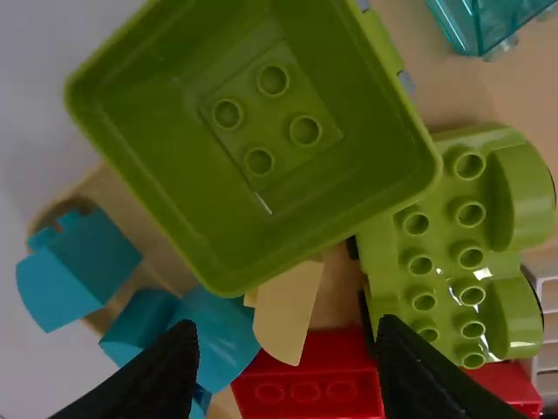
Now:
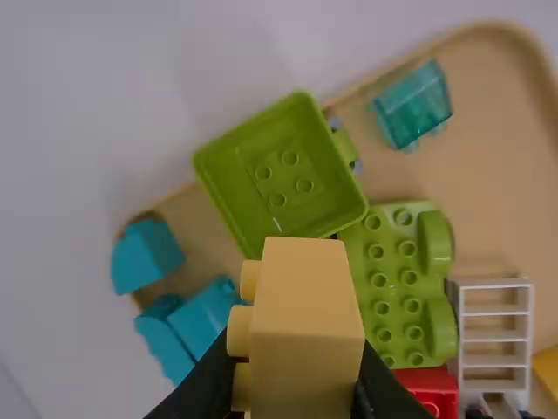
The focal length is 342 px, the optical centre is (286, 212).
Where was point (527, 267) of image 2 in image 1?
out of view
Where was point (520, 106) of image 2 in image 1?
out of view
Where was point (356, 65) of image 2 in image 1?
out of view
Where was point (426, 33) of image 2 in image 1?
out of view
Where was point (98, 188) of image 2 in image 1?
out of view
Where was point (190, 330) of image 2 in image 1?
hidden
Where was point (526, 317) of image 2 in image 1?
out of view
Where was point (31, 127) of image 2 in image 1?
out of view
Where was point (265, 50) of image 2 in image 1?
out of view
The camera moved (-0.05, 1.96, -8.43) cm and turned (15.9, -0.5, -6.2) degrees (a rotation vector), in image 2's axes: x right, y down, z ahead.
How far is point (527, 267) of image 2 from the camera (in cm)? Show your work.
In image 1: out of view, so can't triangulate
Depth: about 20.3 cm
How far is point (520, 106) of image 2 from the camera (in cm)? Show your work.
In image 1: out of view, so can't triangulate
Depth: about 18.8 cm
